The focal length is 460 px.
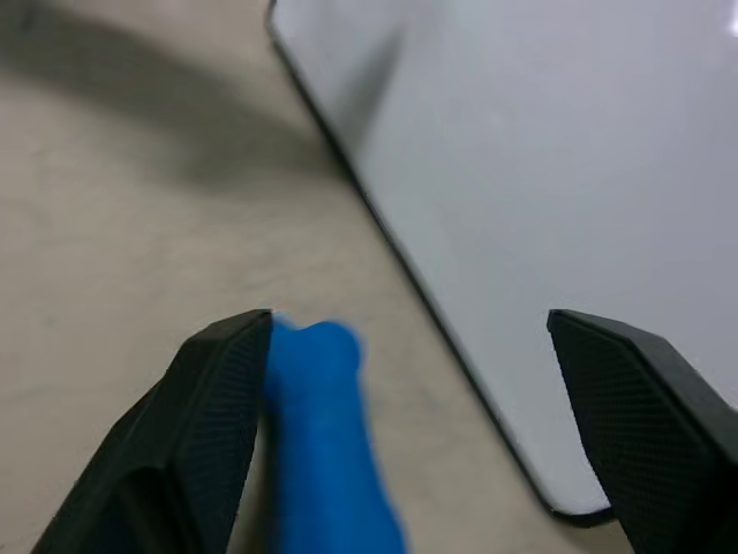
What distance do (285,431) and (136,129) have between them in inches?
5.31

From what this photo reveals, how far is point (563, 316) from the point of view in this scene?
9.6 centimetres

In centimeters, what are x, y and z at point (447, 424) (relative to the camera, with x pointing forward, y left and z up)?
(16.9, -3.2, -5.5)

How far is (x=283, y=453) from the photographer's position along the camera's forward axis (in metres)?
0.113

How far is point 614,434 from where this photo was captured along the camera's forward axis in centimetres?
7.7

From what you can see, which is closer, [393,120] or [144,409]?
[144,409]

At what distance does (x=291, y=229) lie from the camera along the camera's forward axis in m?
0.191

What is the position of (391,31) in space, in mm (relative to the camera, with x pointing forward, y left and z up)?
(212, -13, 115)

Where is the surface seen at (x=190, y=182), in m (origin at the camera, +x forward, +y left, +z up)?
(0.175, 0.066, 0.036)

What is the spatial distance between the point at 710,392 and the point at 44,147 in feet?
0.617

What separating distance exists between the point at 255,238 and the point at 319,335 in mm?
60

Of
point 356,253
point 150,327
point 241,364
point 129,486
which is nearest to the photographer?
point 129,486

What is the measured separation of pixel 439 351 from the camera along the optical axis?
0.193 meters

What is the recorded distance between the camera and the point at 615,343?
0.248 ft

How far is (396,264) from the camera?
21.3 centimetres

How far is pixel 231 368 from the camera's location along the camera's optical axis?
75 mm

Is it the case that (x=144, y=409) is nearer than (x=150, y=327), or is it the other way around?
(x=144, y=409)

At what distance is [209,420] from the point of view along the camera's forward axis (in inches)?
2.58

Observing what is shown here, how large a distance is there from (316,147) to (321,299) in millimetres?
102

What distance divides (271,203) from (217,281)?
0.175 feet

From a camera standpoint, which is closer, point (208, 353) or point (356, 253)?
point (208, 353)

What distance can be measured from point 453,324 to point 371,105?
0.373ft

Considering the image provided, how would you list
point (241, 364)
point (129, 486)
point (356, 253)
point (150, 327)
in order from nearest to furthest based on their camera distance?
point (129, 486), point (241, 364), point (150, 327), point (356, 253)
